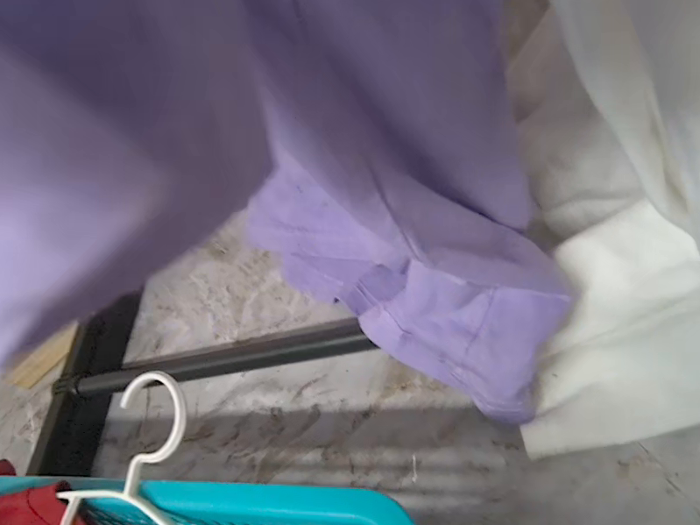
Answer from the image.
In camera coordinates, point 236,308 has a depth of 20.1 in.
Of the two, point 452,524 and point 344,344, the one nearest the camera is point 452,524.
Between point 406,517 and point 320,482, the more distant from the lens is point 320,482.
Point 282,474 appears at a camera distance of 15.6 in.
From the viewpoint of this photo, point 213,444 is 17.5 in away.
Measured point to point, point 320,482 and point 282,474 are 1.3 in apart.
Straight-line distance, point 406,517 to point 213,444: 10.2 in.
